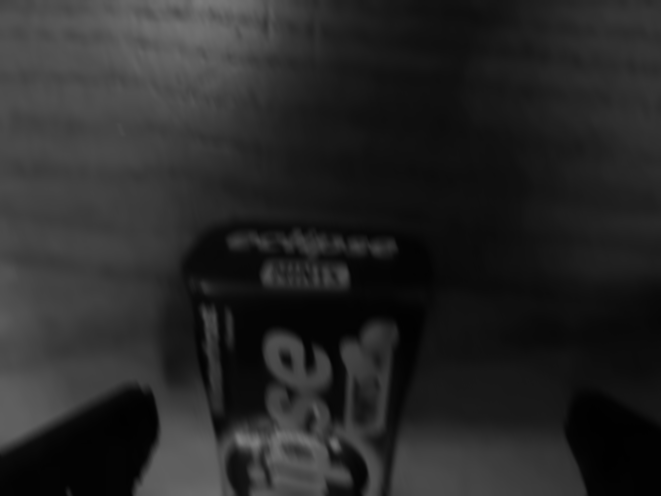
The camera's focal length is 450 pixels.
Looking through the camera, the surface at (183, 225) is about 0.090 m away.
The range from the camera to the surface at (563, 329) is 0.093 m.
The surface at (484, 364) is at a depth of 0.098 m.
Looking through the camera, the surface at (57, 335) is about 0.104 m away.
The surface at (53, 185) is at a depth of 0.088 m.
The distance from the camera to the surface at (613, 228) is 0.082 m.
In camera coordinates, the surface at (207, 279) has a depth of 0.071 m.
